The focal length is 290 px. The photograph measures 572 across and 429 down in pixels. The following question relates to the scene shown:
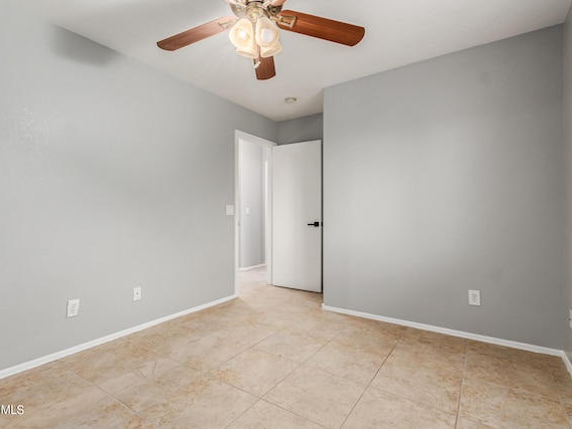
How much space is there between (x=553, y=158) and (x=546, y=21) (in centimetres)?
100

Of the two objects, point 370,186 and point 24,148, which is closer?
point 24,148

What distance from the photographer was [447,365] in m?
2.11

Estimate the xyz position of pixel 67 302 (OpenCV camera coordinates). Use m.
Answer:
(-1.67, 0.67, 2.17)

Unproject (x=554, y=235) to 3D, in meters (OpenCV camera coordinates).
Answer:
(2.01, 0.16, 2.27)

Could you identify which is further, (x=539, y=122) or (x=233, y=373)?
(x=539, y=122)

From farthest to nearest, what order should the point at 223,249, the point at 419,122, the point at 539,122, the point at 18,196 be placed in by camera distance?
the point at 223,249 → the point at 419,122 → the point at 539,122 → the point at 18,196

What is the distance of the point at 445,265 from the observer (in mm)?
2647

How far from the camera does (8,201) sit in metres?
1.89

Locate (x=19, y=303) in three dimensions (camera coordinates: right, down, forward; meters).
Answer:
(-1.83, 0.61, 1.94)

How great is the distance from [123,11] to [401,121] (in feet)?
8.03

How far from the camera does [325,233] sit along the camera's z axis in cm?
327

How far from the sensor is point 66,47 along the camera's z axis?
7.12ft

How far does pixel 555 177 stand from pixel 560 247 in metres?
0.52

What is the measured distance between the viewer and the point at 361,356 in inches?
87.0

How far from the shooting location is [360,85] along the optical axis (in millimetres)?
3082

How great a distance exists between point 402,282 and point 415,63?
2068 mm

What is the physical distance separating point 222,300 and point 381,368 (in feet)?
6.67

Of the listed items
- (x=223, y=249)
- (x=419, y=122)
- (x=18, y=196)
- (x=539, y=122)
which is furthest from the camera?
(x=223, y=249)

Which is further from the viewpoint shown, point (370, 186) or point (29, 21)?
point (370, 186)

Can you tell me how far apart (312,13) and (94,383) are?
2.84 meters

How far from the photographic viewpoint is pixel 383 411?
1.60 meters

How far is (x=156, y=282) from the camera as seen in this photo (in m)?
2.80
